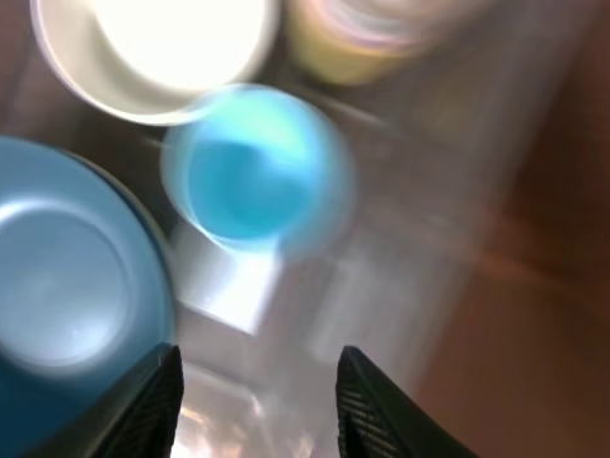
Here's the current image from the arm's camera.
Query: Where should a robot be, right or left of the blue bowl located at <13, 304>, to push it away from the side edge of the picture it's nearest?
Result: Left.
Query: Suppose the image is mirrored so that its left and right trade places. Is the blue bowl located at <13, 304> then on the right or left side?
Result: Right.
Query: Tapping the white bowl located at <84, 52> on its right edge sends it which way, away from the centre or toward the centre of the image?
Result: Away from the centre.
